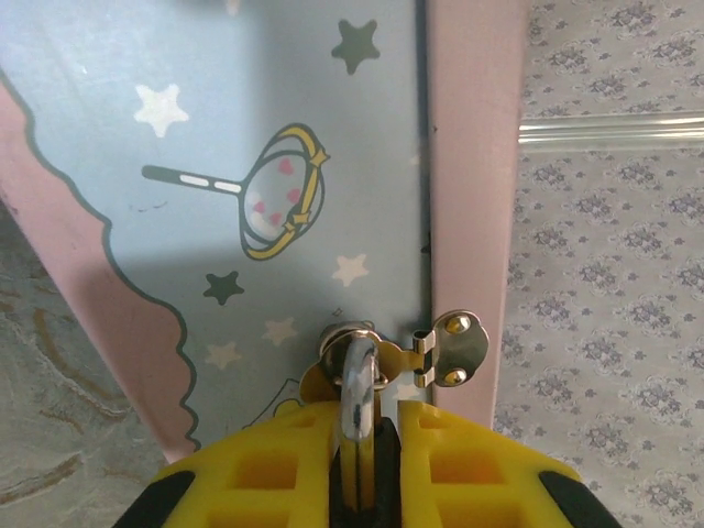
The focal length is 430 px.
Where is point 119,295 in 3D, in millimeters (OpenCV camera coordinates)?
(-44, 6, 79)

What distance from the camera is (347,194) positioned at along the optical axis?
0.227 feet

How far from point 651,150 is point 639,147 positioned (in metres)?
0.018

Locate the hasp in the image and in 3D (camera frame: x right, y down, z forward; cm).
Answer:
[451, 347], at (1.8, 1.6, 8.3)

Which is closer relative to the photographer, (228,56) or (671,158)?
(228,56)

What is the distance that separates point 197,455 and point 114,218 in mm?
41

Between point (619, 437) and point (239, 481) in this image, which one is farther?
point (619, 437)

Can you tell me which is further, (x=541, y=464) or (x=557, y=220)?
(x=557, y=220)

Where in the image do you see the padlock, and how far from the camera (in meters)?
[354,380], 0.071 meters

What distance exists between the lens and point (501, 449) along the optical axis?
2.76 inches

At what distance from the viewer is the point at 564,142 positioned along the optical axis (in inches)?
28.44

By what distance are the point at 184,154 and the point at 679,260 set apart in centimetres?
74.5

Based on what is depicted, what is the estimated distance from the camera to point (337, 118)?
6.2 cm

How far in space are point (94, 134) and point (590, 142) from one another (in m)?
0.799

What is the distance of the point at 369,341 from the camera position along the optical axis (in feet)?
0.256

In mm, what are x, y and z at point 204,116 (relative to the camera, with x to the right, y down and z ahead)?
(-22, -22, 62)

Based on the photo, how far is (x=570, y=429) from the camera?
576 mm

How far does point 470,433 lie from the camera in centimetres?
7.5

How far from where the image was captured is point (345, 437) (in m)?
0.068
